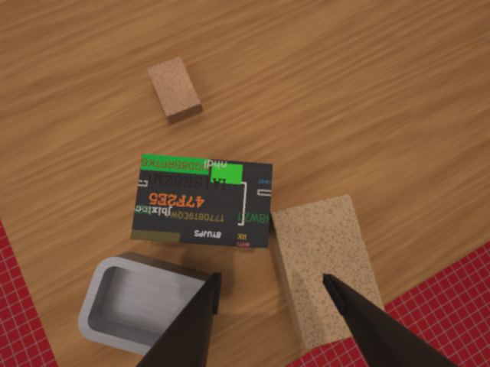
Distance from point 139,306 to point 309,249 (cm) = 16.6
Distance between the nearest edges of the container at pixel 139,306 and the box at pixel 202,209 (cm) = 2.5
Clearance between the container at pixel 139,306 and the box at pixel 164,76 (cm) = 13.8
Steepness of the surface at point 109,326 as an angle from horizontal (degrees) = 90
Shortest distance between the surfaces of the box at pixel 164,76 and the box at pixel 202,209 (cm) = 5.2
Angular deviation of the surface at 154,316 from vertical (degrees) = 90
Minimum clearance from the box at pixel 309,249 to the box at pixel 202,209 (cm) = 0.4
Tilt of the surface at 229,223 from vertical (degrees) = 90
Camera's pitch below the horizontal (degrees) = 82
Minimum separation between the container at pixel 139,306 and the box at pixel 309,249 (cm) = 6.3
